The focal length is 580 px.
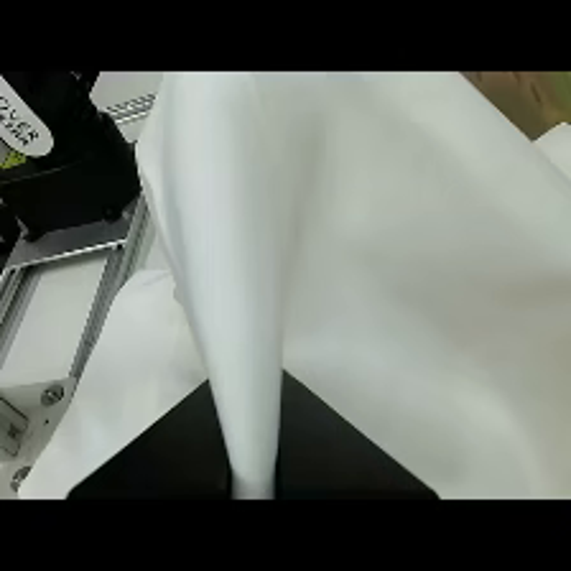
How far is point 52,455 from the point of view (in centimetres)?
44.5

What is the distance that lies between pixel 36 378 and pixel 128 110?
46.0cm

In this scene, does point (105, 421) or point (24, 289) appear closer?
point (105, 421)

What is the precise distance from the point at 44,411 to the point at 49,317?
14.3cm

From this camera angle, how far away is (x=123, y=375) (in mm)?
483

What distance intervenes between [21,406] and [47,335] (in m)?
0.104

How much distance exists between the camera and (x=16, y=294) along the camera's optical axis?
661mm

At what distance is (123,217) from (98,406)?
0.811ft

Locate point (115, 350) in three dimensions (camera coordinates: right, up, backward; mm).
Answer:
(-114, -30, -505)

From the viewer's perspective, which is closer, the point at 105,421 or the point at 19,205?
the point at 105,421

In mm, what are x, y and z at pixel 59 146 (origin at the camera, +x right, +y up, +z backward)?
(-188, 169, -582)

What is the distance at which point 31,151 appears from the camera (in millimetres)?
579

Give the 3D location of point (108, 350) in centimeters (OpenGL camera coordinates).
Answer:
(-12.2, -3.0, -50.9)

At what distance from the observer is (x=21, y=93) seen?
1.758 ft

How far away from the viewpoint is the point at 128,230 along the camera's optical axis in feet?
2.036

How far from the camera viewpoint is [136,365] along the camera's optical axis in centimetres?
48.6

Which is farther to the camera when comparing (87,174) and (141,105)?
(141,105)

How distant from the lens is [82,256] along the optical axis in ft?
2.134

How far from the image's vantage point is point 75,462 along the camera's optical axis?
435 mm

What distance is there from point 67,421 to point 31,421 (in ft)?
0.152

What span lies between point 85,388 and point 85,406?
0.066 ft
